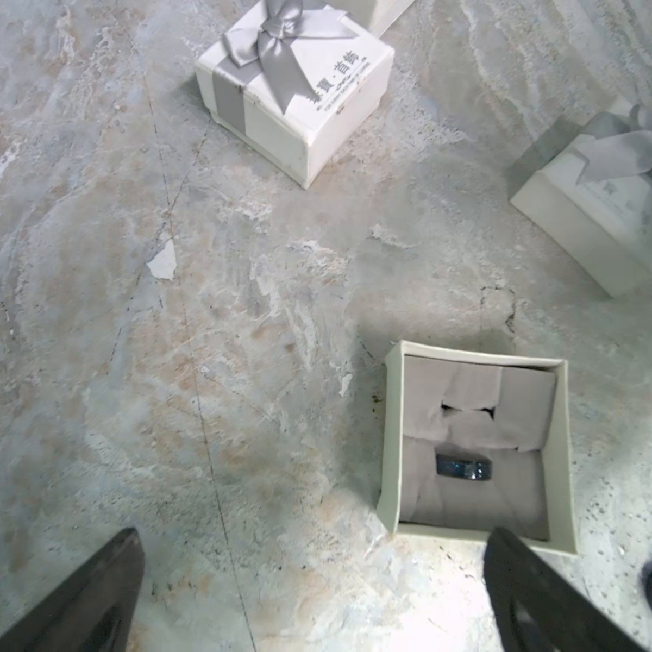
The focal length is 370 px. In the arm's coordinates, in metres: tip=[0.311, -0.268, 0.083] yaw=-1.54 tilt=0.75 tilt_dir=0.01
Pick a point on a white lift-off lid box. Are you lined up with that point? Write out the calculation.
White lift-off lid box: pixel (608, 220)
Going straight down, the gripper lands at: (310, 499)
Error right in the picture ≈ 0.147 m
Error up in the picture ≈ 0.122 m
Picture right, in the arm's axes = (cos(yaw), sin(yaw)) = (cos(-1.54), sin(-1.54)) = (0.031, -1.000)
Picture up, in the arm's axes = (-sin(yaw), cos(yaw)) = (1.000, 0.031)
Move = error right · picture right + error up · picture up = 0.147 · (0.031, -1.000) + 0.122 · (1.000, 0.031) = (0.127, -0.143) m
Goal = tip + move = (0.311, -0.268) + (0.127, -0.143) = (0.438, -0.411) m
Length of the move = √(0.127² + (-0.143)²) = 0.191 m
Lined up (within 0.02 m)? 0.191 ≥ 0.02, so no
